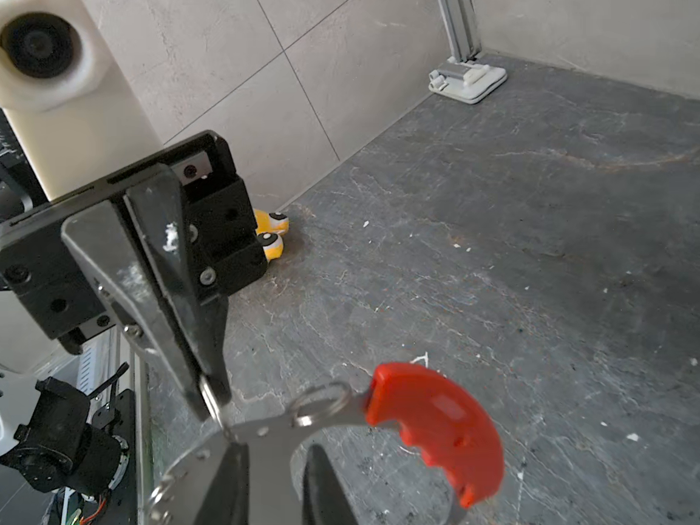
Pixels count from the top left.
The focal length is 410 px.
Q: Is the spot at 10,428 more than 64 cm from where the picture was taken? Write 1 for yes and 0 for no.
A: 0
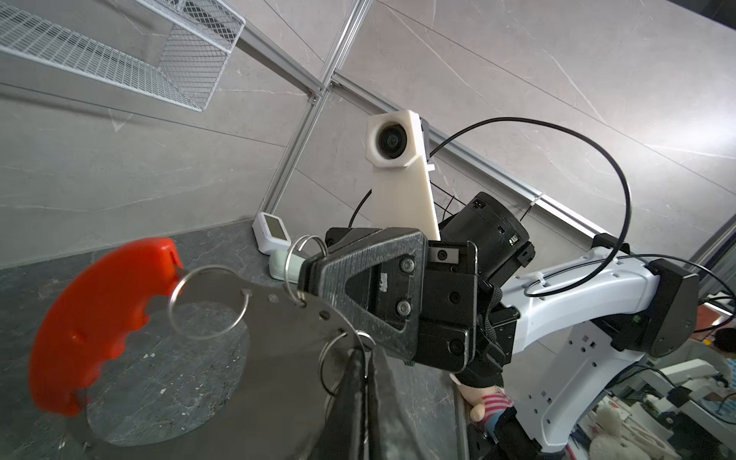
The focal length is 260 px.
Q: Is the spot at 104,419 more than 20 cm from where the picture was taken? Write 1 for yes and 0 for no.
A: 1
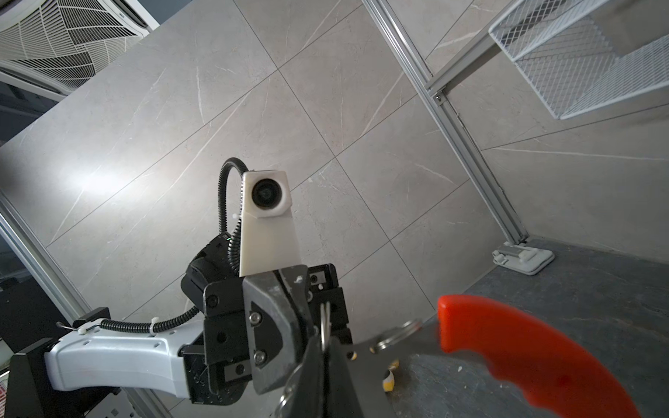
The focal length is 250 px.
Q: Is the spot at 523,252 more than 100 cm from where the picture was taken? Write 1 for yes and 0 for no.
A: 0
